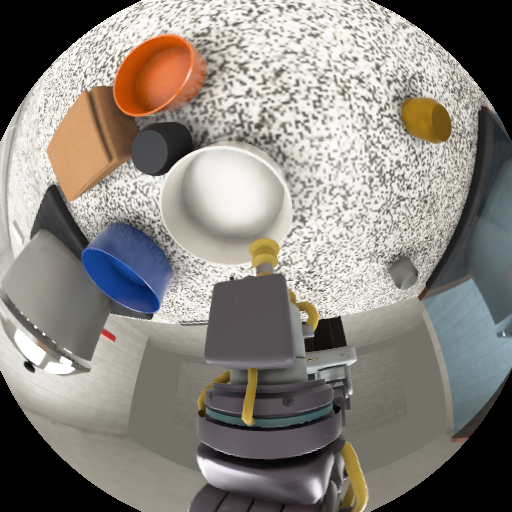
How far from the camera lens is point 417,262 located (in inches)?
9.86

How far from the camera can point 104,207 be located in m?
0.196

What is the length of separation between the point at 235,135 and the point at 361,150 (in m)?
0.141

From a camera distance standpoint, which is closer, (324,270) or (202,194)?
(202,194)

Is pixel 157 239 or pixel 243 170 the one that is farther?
pixel 157 239

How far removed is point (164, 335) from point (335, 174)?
4.578 m

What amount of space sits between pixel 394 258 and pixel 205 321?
473mm

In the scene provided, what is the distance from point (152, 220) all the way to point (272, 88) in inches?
9.11

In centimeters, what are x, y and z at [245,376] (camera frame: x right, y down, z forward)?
(-0.5, 5.2, 6.0)

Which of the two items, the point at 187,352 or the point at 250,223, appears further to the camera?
the point at 187,352

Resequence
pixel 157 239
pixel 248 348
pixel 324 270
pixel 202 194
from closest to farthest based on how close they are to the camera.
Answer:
pixel 248 348 → pixel 202 194 → pixel 157 239 → pixel 324 270

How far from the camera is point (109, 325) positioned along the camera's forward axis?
260.1 cm

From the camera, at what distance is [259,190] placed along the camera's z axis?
18.2 cm

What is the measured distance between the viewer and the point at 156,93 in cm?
9.7

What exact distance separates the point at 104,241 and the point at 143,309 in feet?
0.575

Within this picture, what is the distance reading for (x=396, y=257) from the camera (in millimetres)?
245

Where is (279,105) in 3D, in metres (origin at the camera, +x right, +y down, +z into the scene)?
(0.023, -0.148, 0.118)

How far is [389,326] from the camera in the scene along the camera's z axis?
2.852m

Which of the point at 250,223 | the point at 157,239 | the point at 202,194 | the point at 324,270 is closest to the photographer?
the point at 202,194

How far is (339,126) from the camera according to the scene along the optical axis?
0.126 metres

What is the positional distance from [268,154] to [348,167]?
9.4 centimetres

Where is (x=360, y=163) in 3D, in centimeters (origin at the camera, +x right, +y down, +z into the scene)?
(12.2, -10.8, 15.0)

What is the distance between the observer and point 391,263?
0.256 meters
